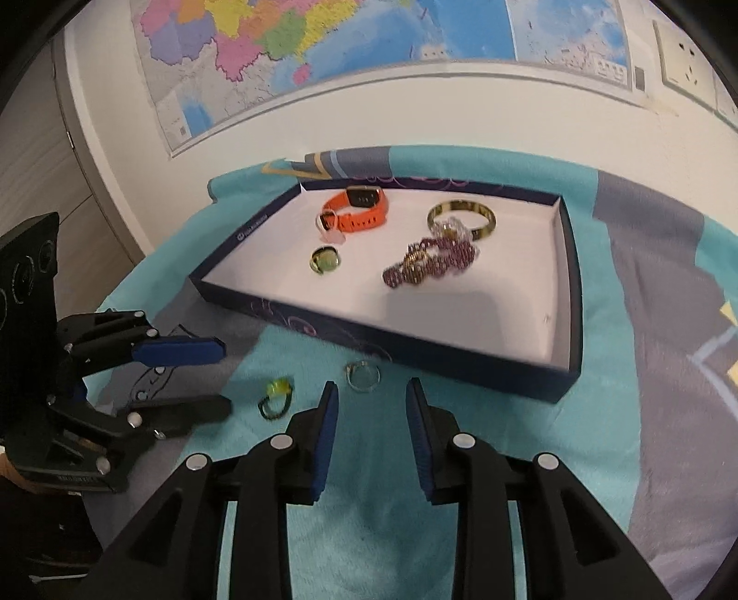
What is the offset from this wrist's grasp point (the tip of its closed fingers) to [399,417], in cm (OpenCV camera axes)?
(1.4, 1.3, 0.7)

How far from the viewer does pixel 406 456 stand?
0.399 ft

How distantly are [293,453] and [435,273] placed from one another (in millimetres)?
144

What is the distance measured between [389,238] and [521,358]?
15.2 cm

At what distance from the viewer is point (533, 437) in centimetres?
11.1

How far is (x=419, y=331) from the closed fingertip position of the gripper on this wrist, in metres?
0.06

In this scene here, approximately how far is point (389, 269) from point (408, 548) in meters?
0.18

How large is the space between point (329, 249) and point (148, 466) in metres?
0.23

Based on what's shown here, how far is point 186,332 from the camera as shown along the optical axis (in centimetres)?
21.9

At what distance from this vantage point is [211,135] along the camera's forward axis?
423 mm

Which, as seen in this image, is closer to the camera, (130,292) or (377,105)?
(377,105)

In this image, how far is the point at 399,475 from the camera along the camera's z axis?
0.381ft

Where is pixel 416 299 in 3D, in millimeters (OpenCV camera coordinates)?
(31, -13, 186)

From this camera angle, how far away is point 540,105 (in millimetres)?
194

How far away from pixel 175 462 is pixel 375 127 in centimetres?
40.8

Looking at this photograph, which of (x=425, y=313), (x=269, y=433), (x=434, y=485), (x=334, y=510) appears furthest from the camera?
(x=425, y=313)

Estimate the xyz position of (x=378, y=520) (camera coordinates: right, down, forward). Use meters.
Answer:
(0.004, 0.089, 0.103)

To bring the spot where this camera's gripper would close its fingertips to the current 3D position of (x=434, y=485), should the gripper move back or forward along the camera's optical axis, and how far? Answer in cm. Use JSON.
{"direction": "back", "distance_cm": 6.4}

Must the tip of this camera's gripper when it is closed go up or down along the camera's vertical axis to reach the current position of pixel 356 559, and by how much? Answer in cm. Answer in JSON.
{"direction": "down", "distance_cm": 6.9}

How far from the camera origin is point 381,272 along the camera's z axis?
0.21 meters

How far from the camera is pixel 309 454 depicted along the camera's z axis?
7.5 cm

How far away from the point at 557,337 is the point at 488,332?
0.146ft

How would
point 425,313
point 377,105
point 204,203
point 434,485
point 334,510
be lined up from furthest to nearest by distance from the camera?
point 204,203, point 377,105, point 425,313, point 334,510, point 434,485

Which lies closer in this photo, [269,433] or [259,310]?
[269,433]

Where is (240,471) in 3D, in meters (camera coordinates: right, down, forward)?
(-0.038, 0.045, 0.068)

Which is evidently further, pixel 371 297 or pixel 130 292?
pixel 130 292

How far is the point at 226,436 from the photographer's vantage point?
145 mm
